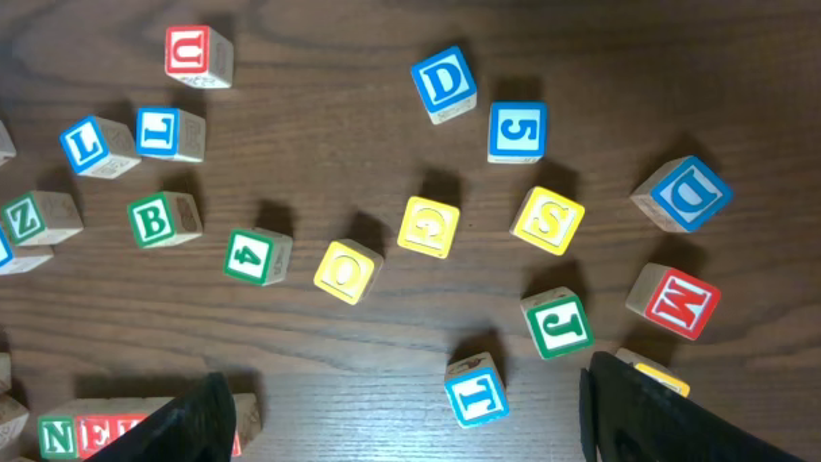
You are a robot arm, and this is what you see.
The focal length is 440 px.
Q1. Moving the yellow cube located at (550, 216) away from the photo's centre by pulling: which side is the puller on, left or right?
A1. right

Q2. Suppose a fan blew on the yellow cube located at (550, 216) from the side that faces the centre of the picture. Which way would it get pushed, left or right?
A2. right

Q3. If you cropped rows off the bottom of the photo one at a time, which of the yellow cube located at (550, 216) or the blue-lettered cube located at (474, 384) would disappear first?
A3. the blue-lettered cube

